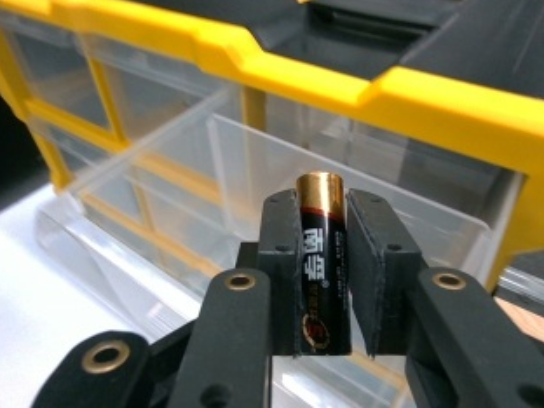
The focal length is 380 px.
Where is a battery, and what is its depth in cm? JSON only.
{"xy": [319, 194], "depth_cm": 11.1}
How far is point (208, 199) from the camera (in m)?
0.184
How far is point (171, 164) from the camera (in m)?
0.153
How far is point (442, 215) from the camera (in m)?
0.120
